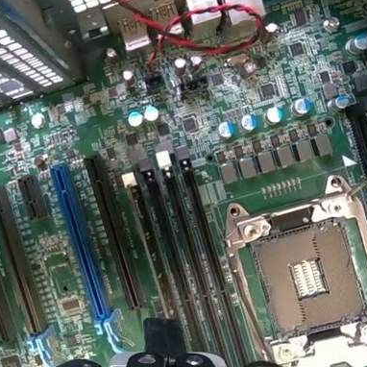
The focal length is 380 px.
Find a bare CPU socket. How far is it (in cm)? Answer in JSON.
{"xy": [301, 279], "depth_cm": 21.1}
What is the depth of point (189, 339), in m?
0.218
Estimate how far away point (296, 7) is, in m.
0.206
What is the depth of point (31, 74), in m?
0.185
